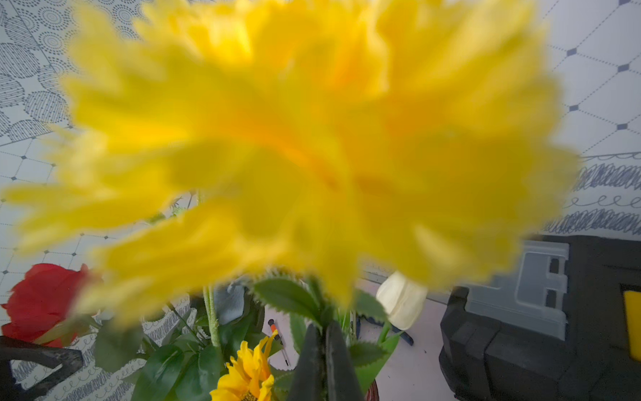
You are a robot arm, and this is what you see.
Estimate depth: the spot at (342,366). 70 mm
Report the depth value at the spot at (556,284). 256 mm
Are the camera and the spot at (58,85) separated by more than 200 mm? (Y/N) Y
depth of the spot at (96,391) 536 mm
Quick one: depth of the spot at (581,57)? 254 mm
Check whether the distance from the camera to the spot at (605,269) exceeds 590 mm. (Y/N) N
